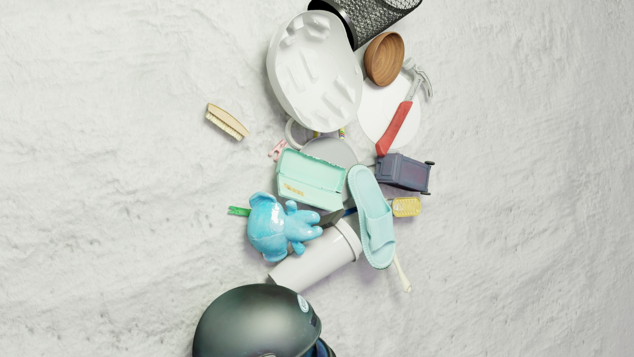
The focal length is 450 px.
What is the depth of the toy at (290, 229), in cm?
106.7
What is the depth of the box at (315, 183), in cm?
110.9
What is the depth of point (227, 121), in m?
1.048
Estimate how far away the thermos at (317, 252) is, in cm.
112.1
